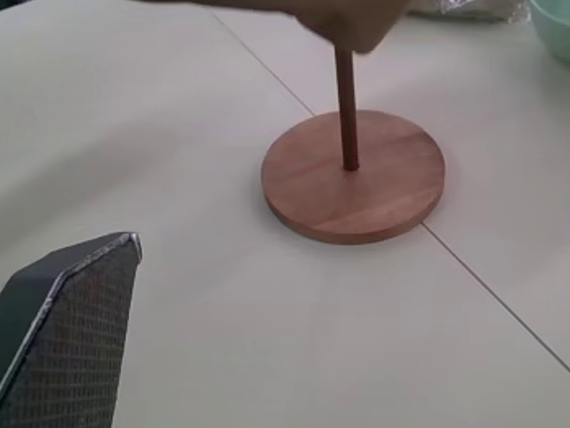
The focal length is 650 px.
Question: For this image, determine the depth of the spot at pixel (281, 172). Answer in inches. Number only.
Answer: 19.5

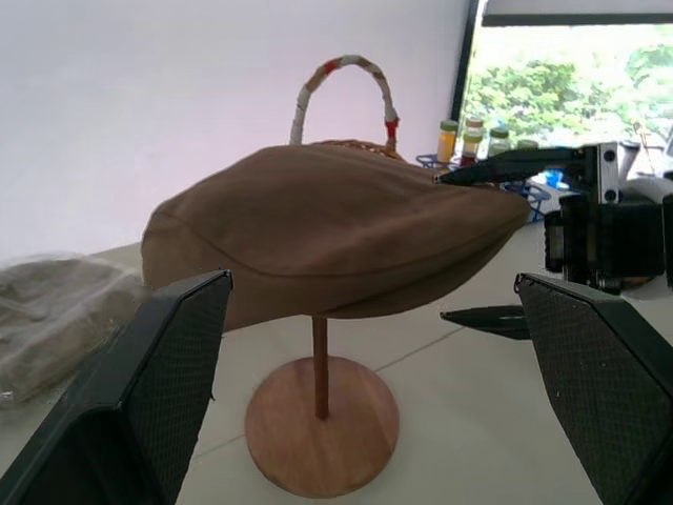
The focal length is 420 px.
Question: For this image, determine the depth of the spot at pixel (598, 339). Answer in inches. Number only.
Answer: 2.9

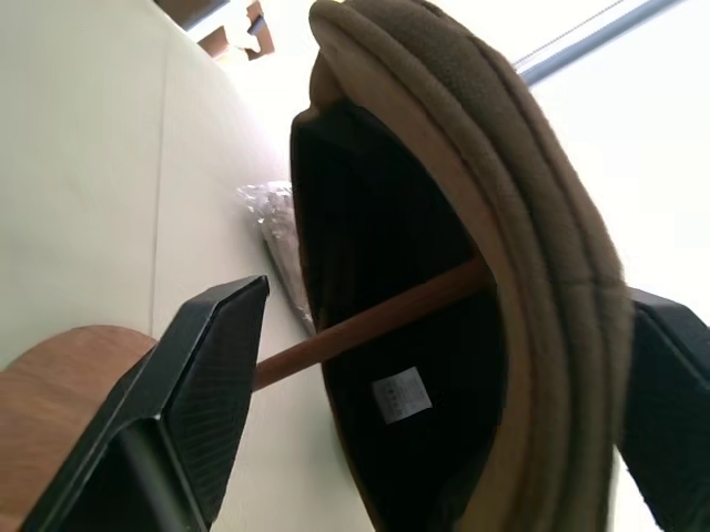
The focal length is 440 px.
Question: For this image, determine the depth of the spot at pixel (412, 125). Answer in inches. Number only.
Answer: 2.9

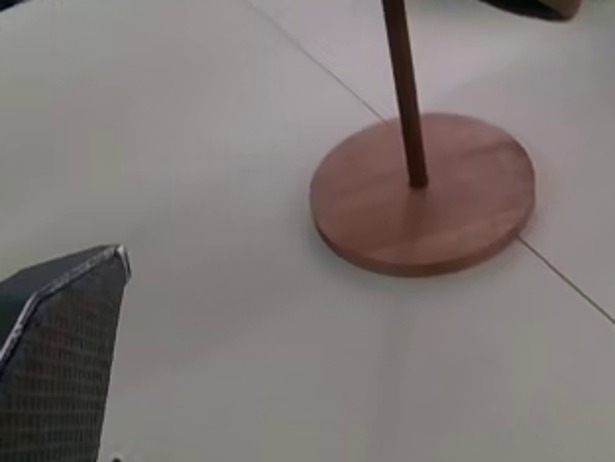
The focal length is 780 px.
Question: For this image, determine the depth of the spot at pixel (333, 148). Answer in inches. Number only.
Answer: 21.6

